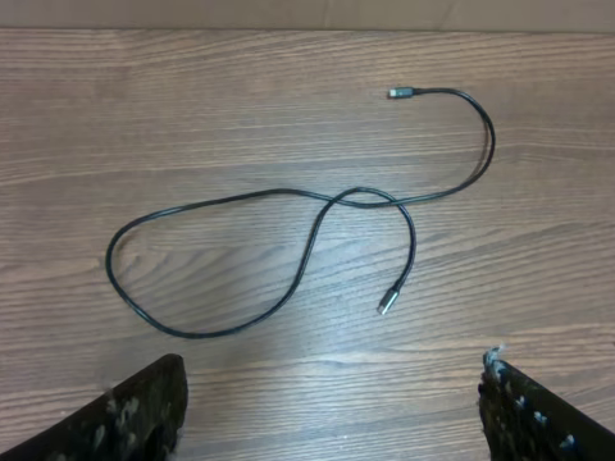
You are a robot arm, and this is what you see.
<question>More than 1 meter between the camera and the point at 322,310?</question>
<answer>nope</answer>
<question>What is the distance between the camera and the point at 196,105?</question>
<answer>0.471 meters</answer>
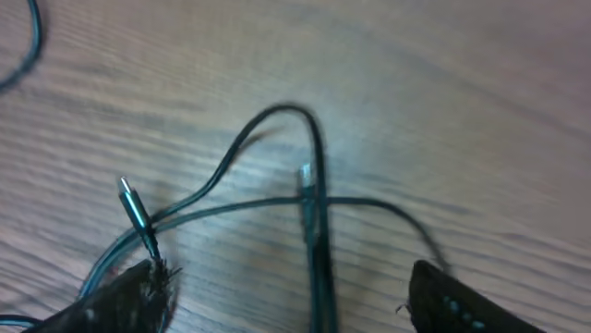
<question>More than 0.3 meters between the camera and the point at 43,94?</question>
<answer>nope</answer>
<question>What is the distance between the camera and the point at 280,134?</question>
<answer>0.204 meters</answer>
